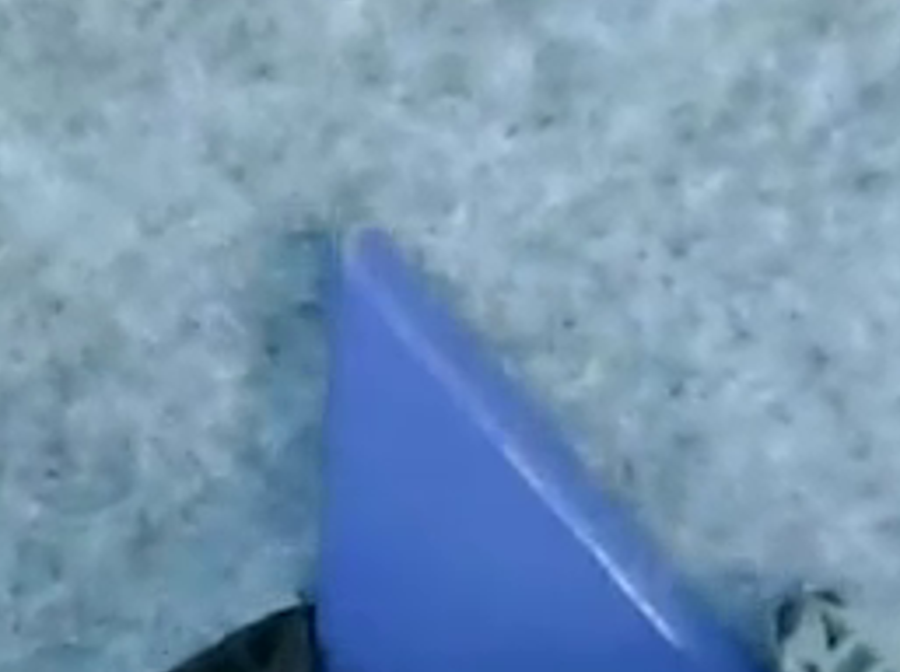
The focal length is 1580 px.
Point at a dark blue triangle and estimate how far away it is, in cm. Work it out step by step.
Position in the image: (467, 589)
Opposite edges: (315, 622), (742, 635)
Size in pixels = sqrt((742 - 315)**2 + (635 - 622)**2) = 427 px
Physical size ~ 3.1 cm
Distance from the camera = focal length * physical size / size in pixels = 1580 * 3.1 / 427 = 11.5 cm
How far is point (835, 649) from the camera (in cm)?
10.8
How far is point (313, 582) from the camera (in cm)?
11.5
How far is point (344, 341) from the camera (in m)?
0.105
